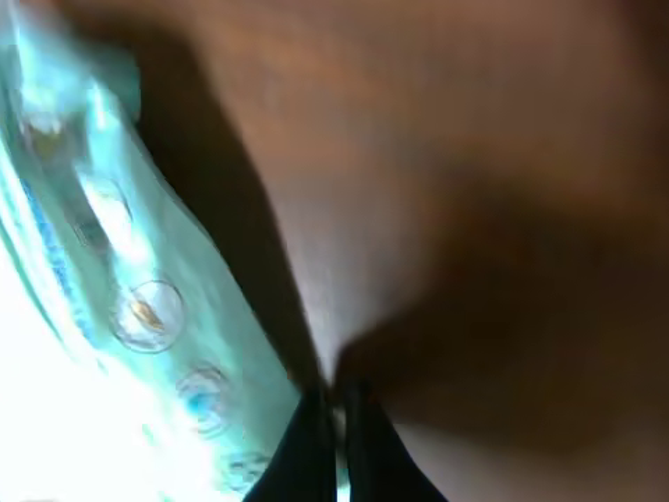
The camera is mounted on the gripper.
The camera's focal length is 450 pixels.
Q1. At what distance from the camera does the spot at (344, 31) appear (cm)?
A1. 9.6 centimetres

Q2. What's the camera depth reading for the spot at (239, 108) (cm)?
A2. 10.2 centimetres

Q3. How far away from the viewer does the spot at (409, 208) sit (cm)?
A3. 9.6 centimetres

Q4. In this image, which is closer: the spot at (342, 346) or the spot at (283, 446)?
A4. the spot at (283, 446)

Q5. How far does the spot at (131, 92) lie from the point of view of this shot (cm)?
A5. 10.2 centimetres

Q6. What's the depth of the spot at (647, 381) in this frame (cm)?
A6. 9.0 centimetres

